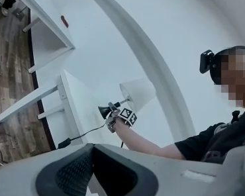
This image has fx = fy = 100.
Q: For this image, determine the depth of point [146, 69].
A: 1.032 m
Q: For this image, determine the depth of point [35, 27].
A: 1.052 m
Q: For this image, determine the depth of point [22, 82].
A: 0.773 m
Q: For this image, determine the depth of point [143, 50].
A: 1.051 m
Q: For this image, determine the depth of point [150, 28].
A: 0.923 m
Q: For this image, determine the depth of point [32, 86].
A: 0.925 m
